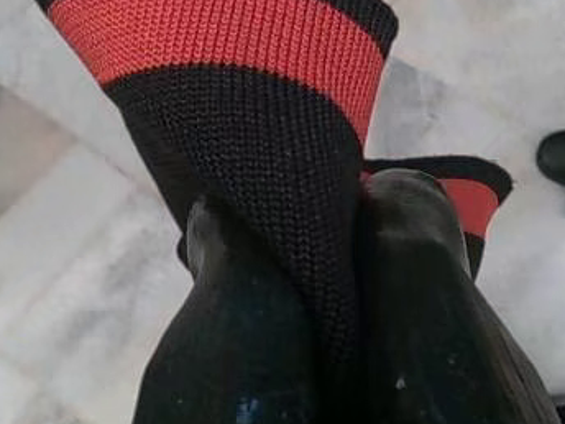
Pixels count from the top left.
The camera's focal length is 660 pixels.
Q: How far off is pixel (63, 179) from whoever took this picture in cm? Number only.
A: 84.8
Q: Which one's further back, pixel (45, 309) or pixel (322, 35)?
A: pixel (45, 309)
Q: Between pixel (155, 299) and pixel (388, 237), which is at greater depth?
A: pixel (155, 299)
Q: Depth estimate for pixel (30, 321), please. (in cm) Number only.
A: 82.3
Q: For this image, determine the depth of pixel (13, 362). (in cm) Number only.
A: 81.8
